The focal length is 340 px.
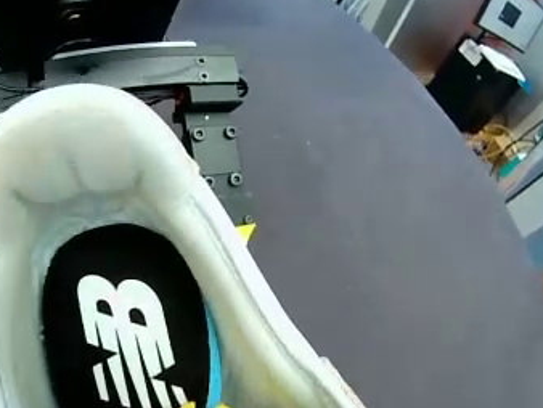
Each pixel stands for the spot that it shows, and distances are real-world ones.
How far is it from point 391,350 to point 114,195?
18.0 cm

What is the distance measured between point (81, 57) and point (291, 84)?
0.704ft

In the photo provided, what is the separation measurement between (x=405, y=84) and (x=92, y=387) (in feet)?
1.342

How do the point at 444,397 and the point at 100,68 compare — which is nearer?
the point at 100,68

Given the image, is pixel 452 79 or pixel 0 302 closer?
pixel 0 302

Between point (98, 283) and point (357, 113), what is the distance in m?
0.264

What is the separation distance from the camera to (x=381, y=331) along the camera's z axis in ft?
0.633

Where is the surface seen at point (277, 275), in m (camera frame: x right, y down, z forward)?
(0.004, 0.041, 0.192)

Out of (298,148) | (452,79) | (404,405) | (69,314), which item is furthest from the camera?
(452,79)

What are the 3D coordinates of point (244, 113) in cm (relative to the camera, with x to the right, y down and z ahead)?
(-1.8, -7.0, 25.6)

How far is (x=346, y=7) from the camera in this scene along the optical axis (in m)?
2.030

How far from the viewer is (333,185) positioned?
0.791ft

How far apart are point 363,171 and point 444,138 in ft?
0.469

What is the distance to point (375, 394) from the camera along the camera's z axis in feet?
0.560

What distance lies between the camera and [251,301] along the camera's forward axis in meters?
0.088

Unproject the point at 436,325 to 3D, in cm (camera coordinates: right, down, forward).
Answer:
(11.9, 7.7, 20.8)

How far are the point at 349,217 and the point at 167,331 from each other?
15.6 centimetres

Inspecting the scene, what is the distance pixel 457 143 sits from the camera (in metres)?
0.336

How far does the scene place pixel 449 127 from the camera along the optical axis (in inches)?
13.70

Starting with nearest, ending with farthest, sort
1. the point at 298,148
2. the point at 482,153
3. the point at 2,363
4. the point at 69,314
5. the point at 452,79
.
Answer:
1. the point at 2,363
2. the point at 69,314
3. the point at 298,148
4. the point at 452,79
5. the point at 482,153

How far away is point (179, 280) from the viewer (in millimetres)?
114

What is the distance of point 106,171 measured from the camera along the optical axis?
3.11 inches
